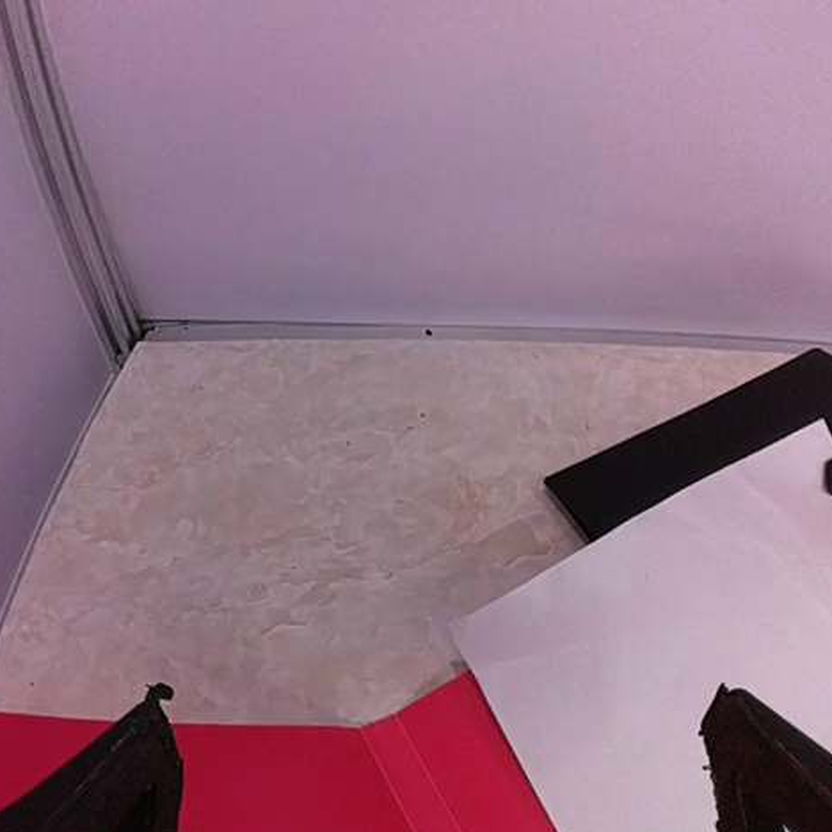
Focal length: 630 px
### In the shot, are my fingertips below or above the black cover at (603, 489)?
below

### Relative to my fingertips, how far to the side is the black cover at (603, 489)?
right: 10.9 centimeters

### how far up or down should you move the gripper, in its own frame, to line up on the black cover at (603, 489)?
down: 12.0 centimeters

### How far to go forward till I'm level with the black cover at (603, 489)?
27.0 centimeters

